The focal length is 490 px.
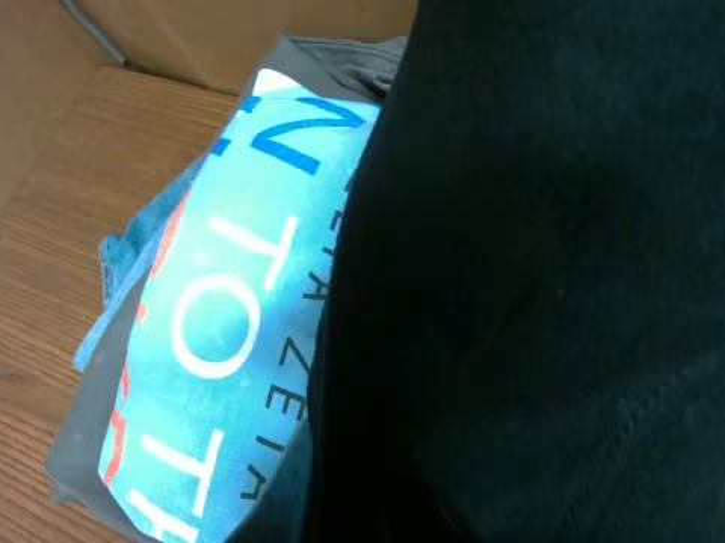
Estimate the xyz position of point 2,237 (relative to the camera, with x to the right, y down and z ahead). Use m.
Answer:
(-0.286, -0.027, 0.379)

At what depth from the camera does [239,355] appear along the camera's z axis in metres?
0.164

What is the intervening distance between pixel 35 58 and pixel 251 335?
359 millimetres

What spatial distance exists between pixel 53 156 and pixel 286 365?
0.358 m

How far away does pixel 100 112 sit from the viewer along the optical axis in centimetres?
41.1

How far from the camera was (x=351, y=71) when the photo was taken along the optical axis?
0.883 feet

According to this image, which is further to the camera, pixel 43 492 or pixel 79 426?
pixel 43 492

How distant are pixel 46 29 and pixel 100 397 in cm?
30.8

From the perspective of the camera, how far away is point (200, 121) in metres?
0.391

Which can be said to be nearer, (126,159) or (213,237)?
(213,237)

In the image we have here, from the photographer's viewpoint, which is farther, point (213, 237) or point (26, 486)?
point (26, 486)

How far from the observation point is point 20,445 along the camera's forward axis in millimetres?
315

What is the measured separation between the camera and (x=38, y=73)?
1.250 ft

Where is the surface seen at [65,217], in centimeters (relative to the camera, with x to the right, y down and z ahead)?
(-23.3, -4.2, 37.7)

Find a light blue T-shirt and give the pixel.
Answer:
[221, 303]

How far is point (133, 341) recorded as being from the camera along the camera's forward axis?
0.565ft

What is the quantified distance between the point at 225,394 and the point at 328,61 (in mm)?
196

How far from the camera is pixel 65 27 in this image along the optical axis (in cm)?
39.0
